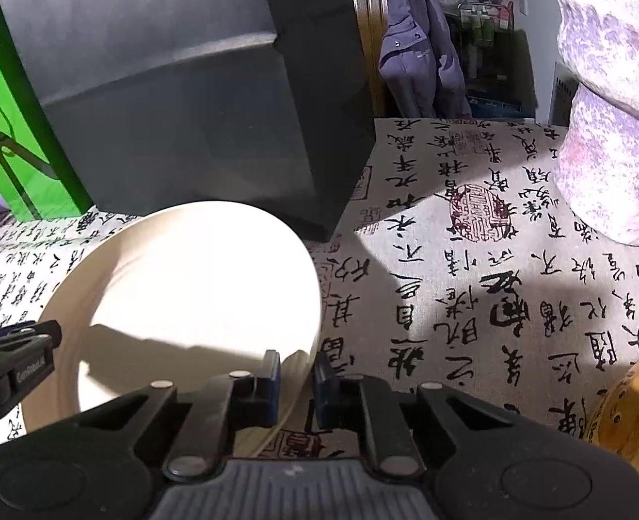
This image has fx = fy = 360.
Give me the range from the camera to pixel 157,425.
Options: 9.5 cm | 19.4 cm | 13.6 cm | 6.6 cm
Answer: 6.6 cm
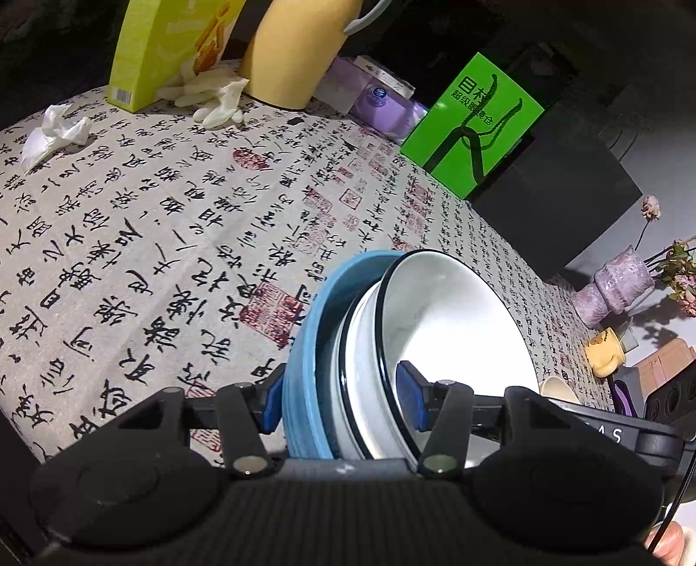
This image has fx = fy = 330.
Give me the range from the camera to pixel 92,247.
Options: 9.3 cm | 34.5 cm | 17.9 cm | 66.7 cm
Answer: 17.9 cm
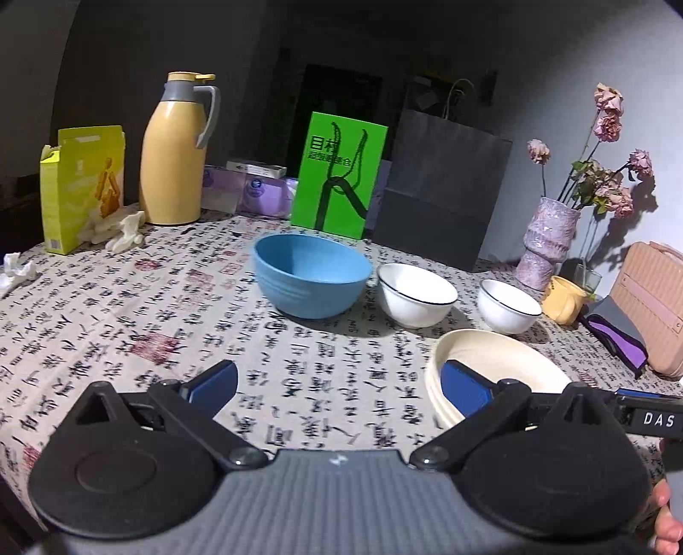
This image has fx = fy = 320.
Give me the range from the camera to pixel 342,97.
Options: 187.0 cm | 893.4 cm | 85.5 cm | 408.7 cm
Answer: 408.7 cm
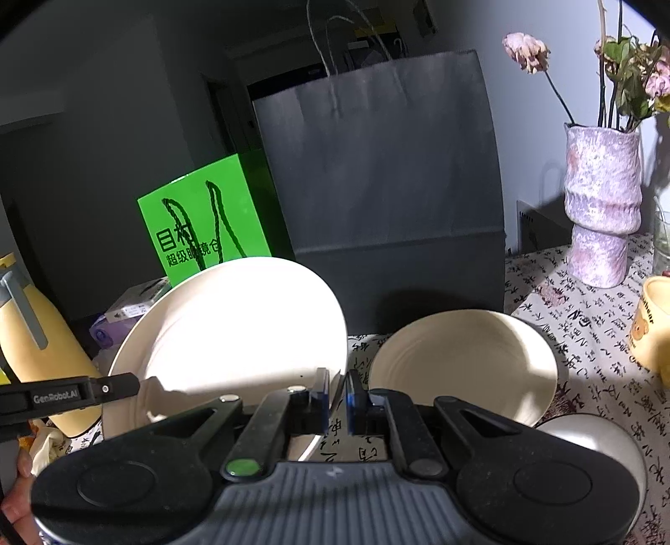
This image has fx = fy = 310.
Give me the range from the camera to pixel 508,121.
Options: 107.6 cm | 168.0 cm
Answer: 107.6 cm
